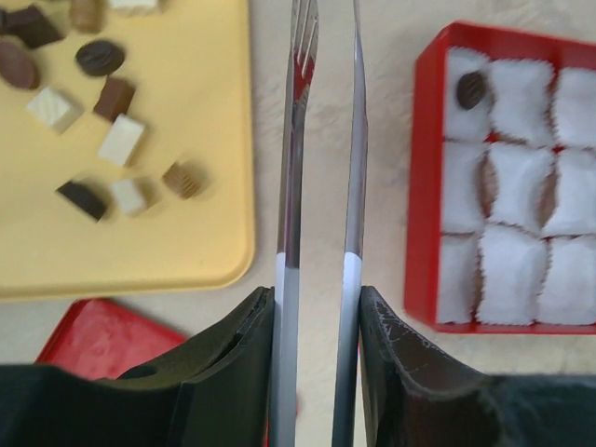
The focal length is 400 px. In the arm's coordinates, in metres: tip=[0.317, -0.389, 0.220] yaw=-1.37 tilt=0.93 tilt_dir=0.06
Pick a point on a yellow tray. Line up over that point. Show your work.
Yellow tray: at (33, 244)
Spot straight below the gripper: (286, 276)
Gap right in the picture ≈ -0.196 m
Gap up in the picture ≈ 0.025 m
Picture right, in the arm's axes = (cos(yaw), sin(yaw)) = (cos(-1.37), sin(-1.37)) = (0.199, -0.980)
Picture up, in the arm's axes = (-sin(yaw), cos(yaw)) = (0.980, 0.199)
Move = gap right × picture right + gap up × picture up = -0.196 × (0.199, -0.980) + 0.025 × (0.980, 0.199) = (-0.015, 0.197) m
Target = tip + move = (0.317, -0.389) + (-0.015, 0.197) = (0.302, -0.192) m
Length of the move = √((-0.015)² + 0.197²) = 0.198 m
Lined up before moving (within 0.02 m)? 0.198 ≥ 0.02, so no
